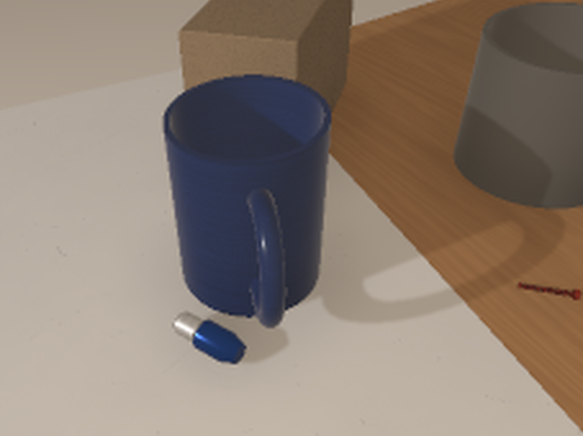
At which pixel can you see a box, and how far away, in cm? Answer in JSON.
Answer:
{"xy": [278, 21], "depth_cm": 32.1}

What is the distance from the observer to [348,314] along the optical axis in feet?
0.981

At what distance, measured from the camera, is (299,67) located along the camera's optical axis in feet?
1.039

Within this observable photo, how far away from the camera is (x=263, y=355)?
27.8cm

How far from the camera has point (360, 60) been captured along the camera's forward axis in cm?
50.1

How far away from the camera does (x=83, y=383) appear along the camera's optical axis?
0.261m

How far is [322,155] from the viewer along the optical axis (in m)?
0.257

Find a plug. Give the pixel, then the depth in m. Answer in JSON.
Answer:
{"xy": [211, 337], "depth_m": 0.267}

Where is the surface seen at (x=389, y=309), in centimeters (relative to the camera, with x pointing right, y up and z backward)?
(4.5, -4.4, -30.3)

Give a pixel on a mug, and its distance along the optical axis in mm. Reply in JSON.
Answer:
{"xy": [234, 185], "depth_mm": 242}

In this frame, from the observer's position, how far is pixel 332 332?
290 mm

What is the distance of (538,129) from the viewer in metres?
0.335

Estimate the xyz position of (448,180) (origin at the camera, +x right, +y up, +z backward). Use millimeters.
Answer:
(91, 22, -382)
